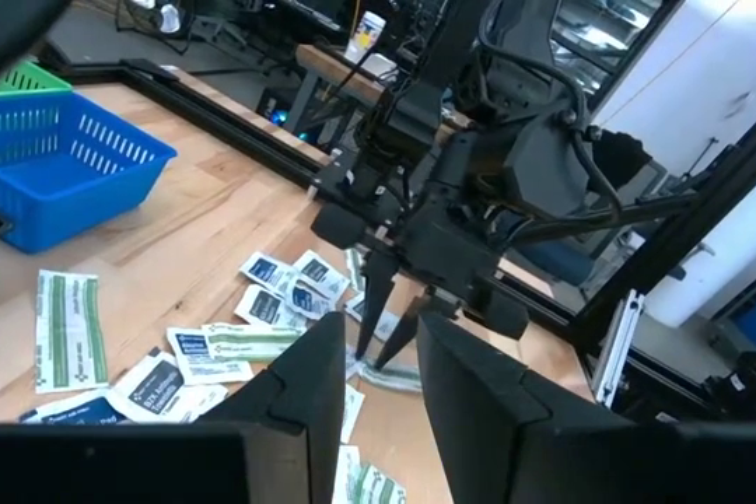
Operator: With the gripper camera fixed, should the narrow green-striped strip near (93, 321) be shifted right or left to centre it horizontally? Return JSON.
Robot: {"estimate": "right"}
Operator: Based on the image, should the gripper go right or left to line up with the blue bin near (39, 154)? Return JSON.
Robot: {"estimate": "left"}
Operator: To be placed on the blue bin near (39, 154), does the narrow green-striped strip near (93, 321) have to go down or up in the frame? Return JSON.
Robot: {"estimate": "up"}
